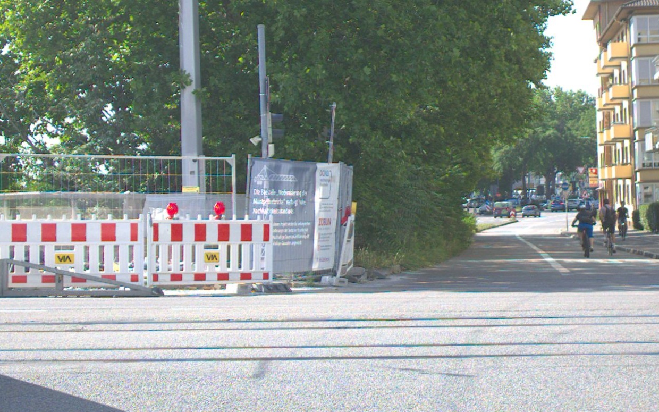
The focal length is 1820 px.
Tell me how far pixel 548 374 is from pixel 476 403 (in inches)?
57.5

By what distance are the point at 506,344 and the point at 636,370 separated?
2.13m

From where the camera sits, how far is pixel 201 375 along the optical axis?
12782 millimetres

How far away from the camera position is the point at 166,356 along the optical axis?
13775 millimetres

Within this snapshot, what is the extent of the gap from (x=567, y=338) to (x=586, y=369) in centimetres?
239

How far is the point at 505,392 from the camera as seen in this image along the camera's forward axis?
11.6 m

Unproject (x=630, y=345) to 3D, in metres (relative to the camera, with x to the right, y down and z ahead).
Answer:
(2.36, 1.09, 14.31)

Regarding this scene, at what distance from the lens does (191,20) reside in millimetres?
35280

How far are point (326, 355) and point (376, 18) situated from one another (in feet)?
77.4

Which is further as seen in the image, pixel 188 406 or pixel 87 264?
pixel 87 264

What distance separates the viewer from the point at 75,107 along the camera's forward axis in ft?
127

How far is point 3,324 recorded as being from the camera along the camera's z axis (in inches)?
694

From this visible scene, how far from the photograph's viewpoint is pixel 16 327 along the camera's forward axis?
17.2m

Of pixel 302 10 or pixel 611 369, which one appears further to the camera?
pixel 302 10

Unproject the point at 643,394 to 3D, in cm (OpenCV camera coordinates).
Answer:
(198, 118, 1145)

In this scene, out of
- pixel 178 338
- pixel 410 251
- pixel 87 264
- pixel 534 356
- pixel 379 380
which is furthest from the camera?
pixel 410 251

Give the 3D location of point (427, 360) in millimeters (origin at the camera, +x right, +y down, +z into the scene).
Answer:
(724, 1137, 13516)

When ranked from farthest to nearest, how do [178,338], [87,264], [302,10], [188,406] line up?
[302,10]
[87,264]
[178,338]
[188,406]

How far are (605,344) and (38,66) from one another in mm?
24106

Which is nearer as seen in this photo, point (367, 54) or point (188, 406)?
point (188, 406)

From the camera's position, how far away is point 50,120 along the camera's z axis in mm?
40101

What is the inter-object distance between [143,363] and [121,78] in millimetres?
23061

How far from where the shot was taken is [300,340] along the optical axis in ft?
49.3
